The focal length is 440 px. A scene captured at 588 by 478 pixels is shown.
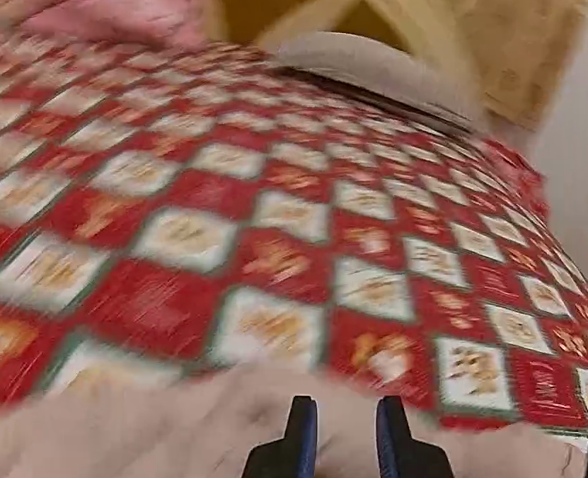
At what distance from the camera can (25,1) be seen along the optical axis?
922 mm

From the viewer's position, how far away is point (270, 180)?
544 millimetres

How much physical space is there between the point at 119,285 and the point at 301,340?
14.7 cm

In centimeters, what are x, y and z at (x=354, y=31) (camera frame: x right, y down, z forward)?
(18.4, -70.6, 134.9)

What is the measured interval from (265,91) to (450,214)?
50.5 cm

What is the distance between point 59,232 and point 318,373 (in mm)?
251

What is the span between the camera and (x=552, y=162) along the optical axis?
1552mm

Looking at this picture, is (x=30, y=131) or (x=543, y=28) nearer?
(x=30, y=131)

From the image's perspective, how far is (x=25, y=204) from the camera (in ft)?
1.195

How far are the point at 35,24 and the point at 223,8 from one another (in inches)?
25.22

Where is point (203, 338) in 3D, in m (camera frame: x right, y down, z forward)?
(-0.065, 0.068, 0.297)

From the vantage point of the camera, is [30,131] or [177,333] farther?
[30,131]

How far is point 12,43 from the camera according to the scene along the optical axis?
32.94 inches

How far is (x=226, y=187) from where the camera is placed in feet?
1.633

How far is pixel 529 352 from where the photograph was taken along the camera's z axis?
0.406 meters

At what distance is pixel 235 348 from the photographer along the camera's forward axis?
299 millimetres

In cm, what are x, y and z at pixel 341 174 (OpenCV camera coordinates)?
(6.9, -9.6, 64.0)

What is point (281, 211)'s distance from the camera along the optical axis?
48.8 cm

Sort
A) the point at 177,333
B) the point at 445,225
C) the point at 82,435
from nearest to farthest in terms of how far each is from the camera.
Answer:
the point at 82,435 < the point at 177,333 < the point at 445,225

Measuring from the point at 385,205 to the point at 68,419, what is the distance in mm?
490

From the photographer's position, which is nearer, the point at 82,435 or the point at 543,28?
the point at 82,435

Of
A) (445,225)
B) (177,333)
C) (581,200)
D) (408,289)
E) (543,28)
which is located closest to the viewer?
(177,333)

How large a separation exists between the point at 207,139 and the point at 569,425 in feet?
1.867
